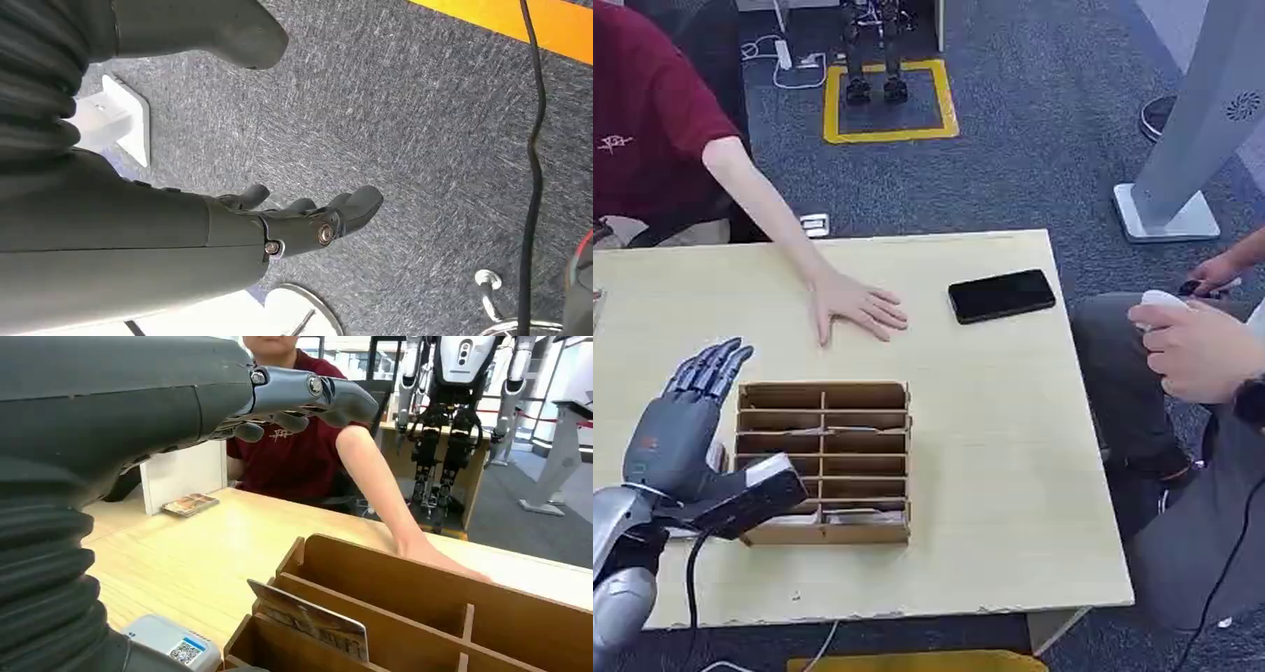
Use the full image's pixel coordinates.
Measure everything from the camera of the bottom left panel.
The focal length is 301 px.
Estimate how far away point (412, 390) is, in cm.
165.4
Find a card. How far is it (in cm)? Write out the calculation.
Location: (311, 620)
Edges: (256, 597), (367, 645)
Apparent size = sqrt((367 - 256)**2 + (645 - 597)**2) = 121 px
Actual size ~ 5.2 cm
Distance = focal length * actual size / apparent size = 301 * 5.2 / 121 = 12.9 cm
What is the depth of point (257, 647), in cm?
15.7
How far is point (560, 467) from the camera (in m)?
2.190
